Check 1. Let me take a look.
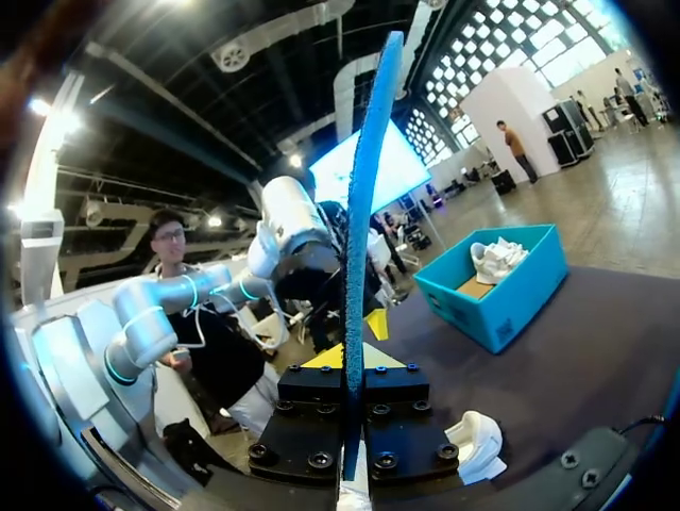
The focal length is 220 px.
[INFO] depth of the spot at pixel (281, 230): 1.2 ft
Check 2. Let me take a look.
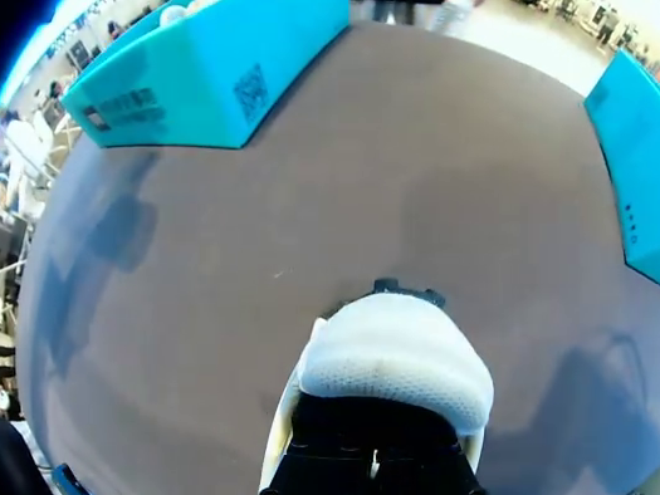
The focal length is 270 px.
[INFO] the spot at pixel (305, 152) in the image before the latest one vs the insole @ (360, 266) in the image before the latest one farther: The spot at pixel (305, 152) in the image before the latest one
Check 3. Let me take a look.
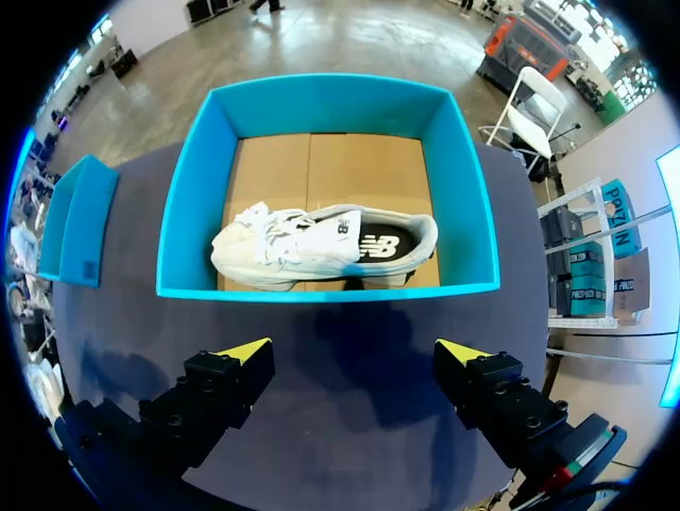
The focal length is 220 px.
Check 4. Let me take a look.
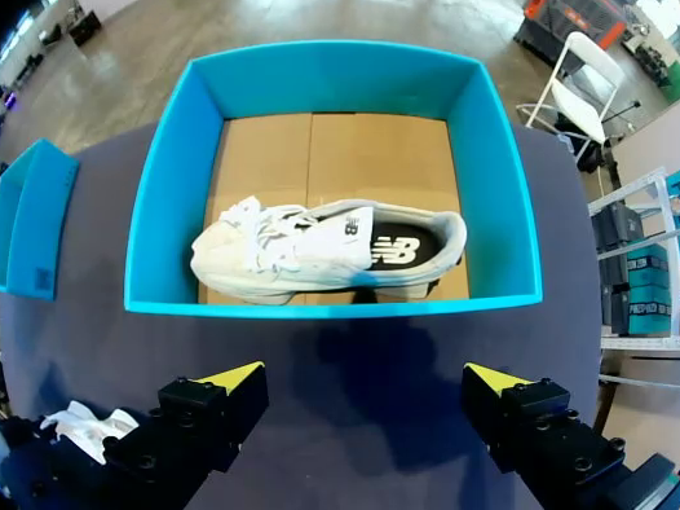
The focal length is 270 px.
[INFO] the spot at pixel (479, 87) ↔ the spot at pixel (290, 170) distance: 0.9 ft
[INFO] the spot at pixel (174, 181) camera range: 0.9 ft
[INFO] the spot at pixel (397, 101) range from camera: 1.1 ft
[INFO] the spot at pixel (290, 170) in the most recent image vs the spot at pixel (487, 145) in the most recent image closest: The spot at pixel (487, 145) in the most recent image
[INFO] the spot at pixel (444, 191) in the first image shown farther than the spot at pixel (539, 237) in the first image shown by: 20.0 ft
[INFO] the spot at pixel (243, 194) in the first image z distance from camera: 20.0 ft
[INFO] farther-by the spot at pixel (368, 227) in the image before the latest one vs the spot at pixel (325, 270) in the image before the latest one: 0.2 ft
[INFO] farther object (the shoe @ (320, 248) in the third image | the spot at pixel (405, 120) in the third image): The spot at pixel (405, 120) in the third image
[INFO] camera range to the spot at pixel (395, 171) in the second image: 0.7 ft
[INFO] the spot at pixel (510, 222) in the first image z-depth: 9.7 ft
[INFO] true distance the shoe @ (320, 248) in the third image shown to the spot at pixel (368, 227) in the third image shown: 0.3 ft
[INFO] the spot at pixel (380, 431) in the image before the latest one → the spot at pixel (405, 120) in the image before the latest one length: 1.8 ft
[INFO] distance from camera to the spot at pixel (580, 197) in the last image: 1.2 ft
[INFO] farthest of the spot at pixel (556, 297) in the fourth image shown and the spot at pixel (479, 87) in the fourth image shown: The spot at pixel (556, 297) in the fourth image shown
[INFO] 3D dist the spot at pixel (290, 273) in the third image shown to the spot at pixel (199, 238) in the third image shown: 0.5 ft
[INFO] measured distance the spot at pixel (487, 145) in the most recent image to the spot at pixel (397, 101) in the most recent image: 0.5 ft
